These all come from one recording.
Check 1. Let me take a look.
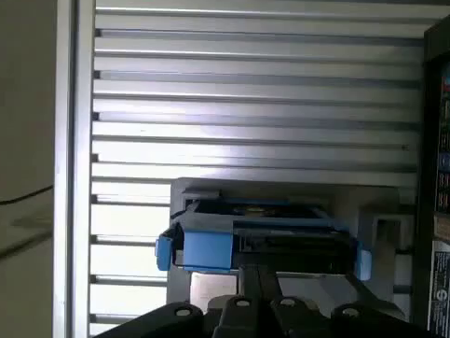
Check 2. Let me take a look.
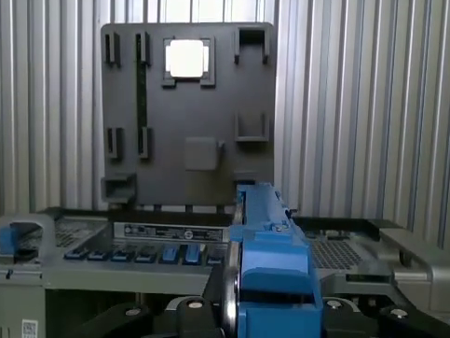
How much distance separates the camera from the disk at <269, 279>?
0.105 metres

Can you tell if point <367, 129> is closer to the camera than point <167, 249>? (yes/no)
no

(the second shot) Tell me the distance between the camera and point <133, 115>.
0.441 metres

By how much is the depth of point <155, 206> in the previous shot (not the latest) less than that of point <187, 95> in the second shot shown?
0.081 metres

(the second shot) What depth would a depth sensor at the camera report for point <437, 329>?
0.099 metres

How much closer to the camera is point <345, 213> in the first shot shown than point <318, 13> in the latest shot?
0.088 metres

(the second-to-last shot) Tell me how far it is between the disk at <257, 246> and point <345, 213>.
0.175 metres

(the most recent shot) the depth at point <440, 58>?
0.438 metres

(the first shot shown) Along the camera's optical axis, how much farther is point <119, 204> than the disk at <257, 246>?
0.157 metres

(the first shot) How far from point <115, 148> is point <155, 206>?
0.067 metres

